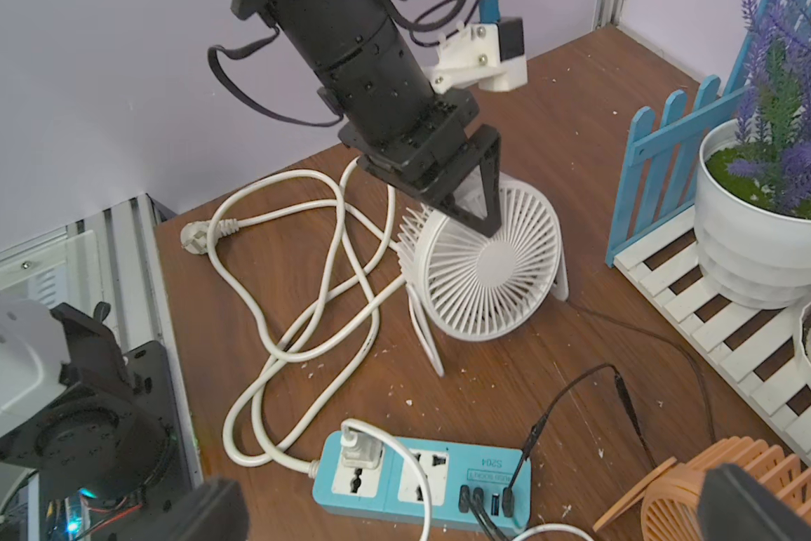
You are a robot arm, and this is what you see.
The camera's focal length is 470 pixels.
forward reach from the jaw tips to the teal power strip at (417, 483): 16.8 centimetres
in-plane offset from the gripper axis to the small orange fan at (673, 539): 13.2 centimetres to the right, 18.7 centimetres down
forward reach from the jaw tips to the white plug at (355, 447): 18.2 centimetres
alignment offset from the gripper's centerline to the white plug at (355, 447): 6.9 centimetres to the left, 20.2 centimetres down
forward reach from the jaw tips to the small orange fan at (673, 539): 11.1 centimetres
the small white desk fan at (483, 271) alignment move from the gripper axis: 2.8 centimetres to the right, 10.7 centimetres down
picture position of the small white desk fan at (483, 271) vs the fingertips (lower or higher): higher
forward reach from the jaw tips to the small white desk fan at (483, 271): 25.9 centimetres
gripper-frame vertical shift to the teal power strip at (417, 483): 22.1 centimetres down
